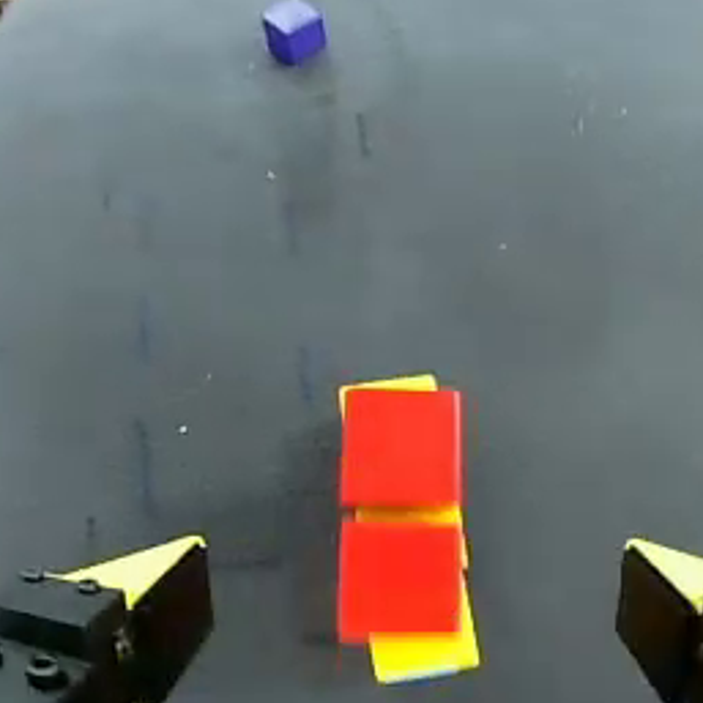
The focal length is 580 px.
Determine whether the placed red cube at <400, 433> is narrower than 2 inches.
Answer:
Yep.
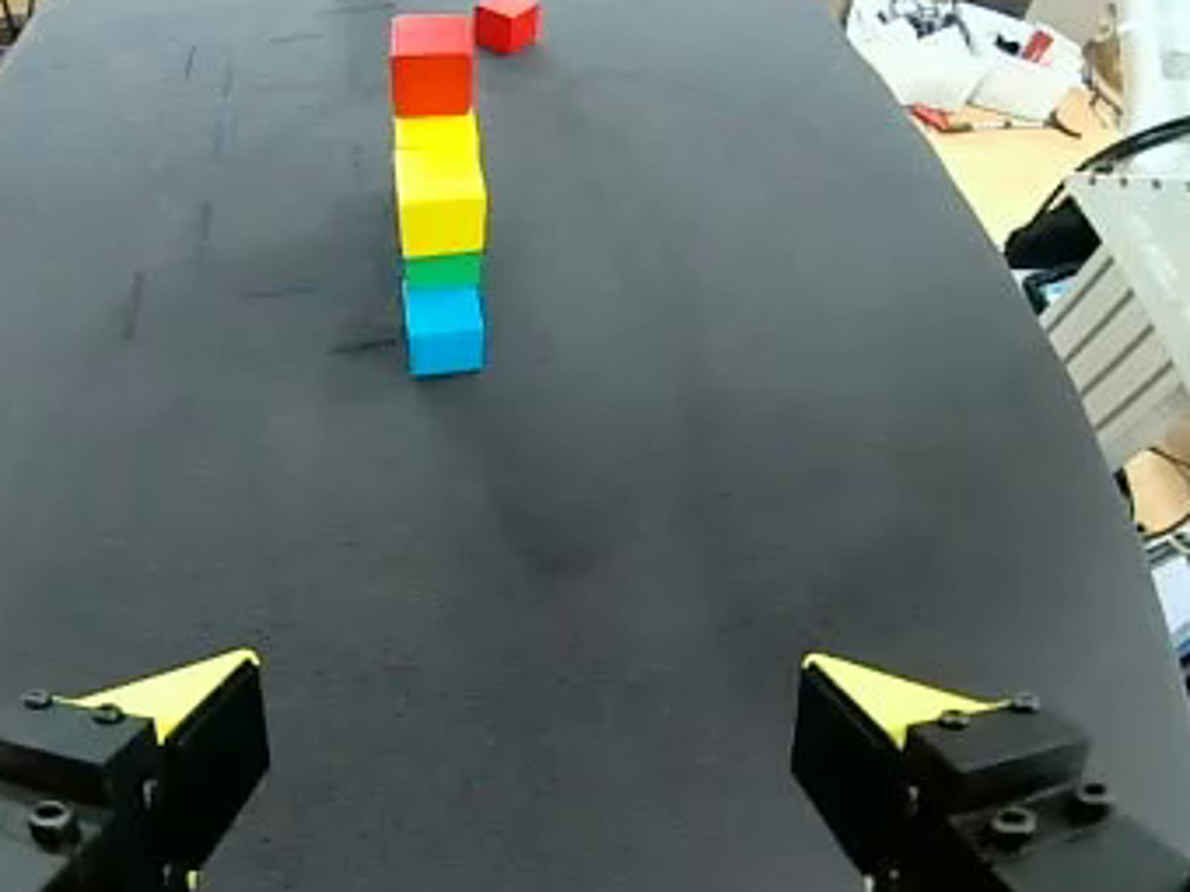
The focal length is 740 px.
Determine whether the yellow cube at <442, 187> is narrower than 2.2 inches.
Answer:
Yep.
